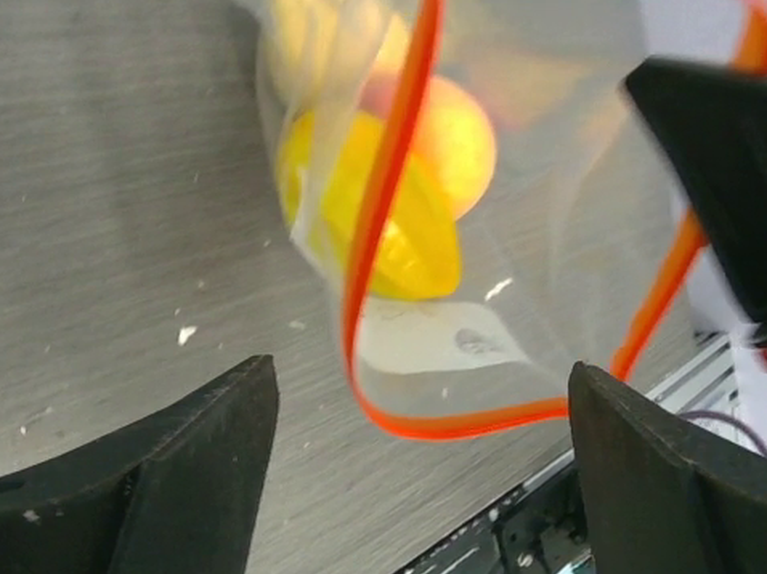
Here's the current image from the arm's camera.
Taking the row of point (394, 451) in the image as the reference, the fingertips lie above it.
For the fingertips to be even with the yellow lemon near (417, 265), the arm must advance 10.2 centimetres.
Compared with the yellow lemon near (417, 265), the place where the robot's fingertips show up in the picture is lower.
